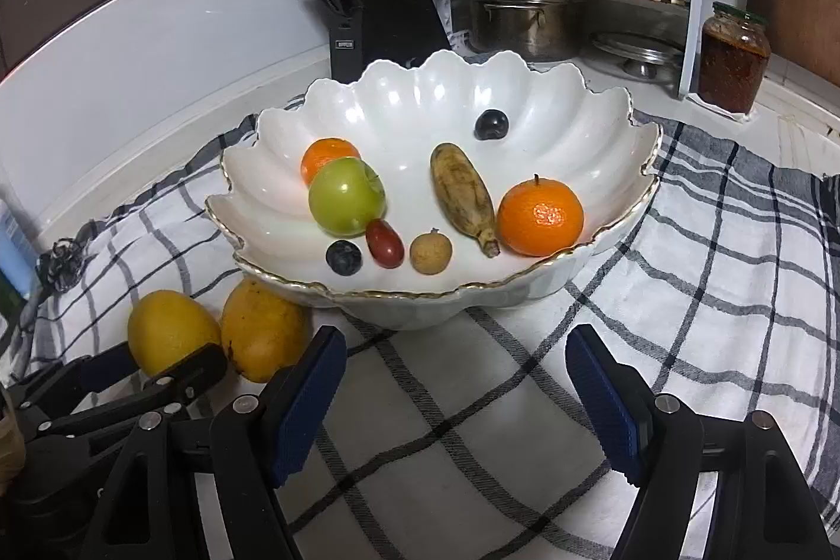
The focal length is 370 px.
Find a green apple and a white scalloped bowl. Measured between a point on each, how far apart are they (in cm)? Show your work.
Green apple: at (346, 191), depth ≈ 20.4 cm
White scalloped bowl: at (573, 135), depth ≈ 27.0 cm
Difference across the image ≈ 16.4 cm
Depth difference = 27.0 - 20.4 = 6.6 cm
Distance = √(difference across the image² + depth difference²) = √(16.4² + 6.6²) = 17.7 cm
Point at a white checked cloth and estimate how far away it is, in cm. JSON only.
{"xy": [457, 466], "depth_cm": 13.2}
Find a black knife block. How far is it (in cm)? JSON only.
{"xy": [395, 23], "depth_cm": 41.5}
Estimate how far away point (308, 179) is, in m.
0.25
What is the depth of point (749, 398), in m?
0.13
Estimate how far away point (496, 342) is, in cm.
17.7
